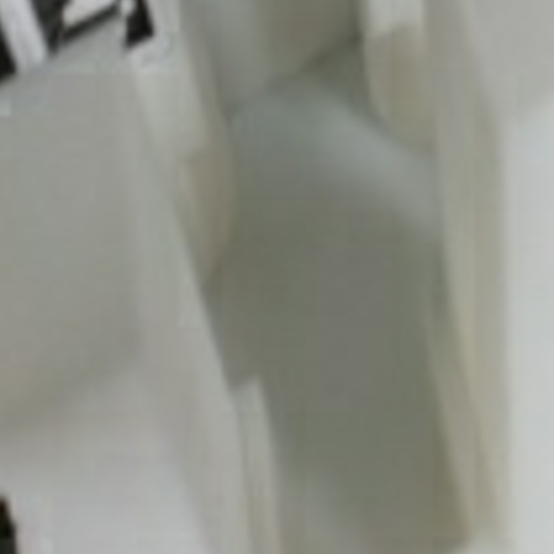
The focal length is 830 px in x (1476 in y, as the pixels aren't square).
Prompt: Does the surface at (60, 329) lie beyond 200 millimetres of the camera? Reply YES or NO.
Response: NO.

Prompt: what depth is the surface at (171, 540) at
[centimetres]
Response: About 11.2 centimetres.

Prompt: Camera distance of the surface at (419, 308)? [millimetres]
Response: About 180 millimetres.

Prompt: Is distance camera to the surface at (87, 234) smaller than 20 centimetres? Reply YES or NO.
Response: YES.

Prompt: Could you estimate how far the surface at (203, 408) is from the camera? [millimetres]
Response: About 125 millimetres.

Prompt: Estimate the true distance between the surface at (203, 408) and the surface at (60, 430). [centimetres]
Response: About 3.1 centimetres.

